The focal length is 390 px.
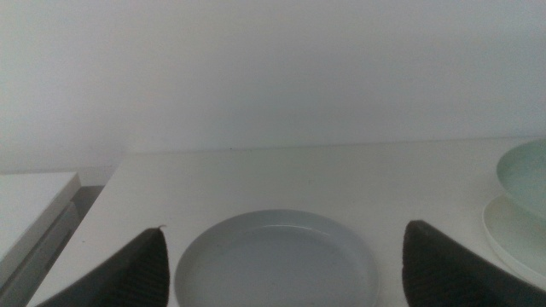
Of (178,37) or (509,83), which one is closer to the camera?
(178,37)

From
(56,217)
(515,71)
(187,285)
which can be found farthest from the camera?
(515,71)

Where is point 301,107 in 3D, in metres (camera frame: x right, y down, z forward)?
(0.048, -0.075, 0.639)

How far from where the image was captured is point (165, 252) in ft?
0.386

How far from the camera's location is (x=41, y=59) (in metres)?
0.575

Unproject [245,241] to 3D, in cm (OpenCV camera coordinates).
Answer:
(-3.1, 9.9, 43.3)

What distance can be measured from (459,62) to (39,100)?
2.179ft

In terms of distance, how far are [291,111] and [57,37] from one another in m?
0.365

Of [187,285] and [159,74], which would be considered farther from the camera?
[159,74]

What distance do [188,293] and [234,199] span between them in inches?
6.85

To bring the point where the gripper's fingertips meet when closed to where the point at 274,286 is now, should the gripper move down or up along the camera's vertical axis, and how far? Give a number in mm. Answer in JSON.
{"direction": "down", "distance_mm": 96}

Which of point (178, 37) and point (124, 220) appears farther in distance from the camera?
point (178, 37)

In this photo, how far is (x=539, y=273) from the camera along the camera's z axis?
35.2 cm

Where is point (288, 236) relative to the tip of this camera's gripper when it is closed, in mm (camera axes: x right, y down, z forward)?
(14, 64, 320)

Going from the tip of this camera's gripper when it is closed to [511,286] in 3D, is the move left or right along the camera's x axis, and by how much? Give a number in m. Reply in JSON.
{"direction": "right", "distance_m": 0.045}

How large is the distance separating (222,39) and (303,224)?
30.7 cm

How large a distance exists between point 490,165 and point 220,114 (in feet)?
1.404

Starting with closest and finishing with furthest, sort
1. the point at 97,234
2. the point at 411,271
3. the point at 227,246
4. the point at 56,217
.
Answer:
the point at 411,271
the point at 227,246
the point at 97,234
the point at 56,217

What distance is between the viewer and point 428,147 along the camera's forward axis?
2.154ft

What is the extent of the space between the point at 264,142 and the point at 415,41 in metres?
0.290

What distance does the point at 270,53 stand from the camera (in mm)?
594

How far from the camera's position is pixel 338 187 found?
542 millimetres

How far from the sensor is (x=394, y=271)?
0.385 metres

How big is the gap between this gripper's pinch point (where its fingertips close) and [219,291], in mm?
271

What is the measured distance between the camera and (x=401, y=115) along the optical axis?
65.8 cm

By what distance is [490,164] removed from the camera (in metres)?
0.595

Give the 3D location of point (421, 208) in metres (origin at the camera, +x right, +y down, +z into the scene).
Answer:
(0.186, 0.069, 0.487)
